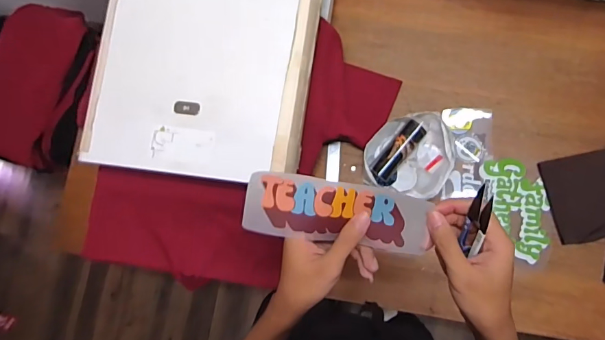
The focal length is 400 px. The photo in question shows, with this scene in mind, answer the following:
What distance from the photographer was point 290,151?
2.374 feet

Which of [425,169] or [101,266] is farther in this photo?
[101,266]

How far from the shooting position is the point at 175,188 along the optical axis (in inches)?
33.81

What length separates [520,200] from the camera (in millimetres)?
774

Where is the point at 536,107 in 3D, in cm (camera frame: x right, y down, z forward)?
(50.3, -13.4, 81.6)

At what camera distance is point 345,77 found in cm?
86.7

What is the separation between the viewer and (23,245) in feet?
6.102

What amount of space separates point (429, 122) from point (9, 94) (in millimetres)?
1202

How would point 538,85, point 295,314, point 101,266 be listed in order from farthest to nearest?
point 101,266 → point 538,85 → point 295,314

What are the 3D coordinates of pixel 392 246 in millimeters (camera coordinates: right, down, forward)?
(87, 74, 374)

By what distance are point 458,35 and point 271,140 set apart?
496 mm

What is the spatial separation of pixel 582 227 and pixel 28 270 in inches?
81.53

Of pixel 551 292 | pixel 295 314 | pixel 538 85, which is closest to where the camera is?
pixel 295 314

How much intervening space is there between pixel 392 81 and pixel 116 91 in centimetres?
55.5

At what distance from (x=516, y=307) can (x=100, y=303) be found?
1.629 meters

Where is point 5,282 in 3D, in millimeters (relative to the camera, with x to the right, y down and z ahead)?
(-1265, 485, 1840)

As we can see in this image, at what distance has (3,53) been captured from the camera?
1.315 meters

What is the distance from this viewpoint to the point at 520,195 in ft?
2.550

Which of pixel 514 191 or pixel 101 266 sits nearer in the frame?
pixel 514 191

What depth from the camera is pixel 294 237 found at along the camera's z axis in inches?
14.83

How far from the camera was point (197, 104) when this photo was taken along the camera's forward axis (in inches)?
29.77

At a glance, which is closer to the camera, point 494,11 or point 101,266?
point 494,11

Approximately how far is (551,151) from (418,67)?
1.096ft
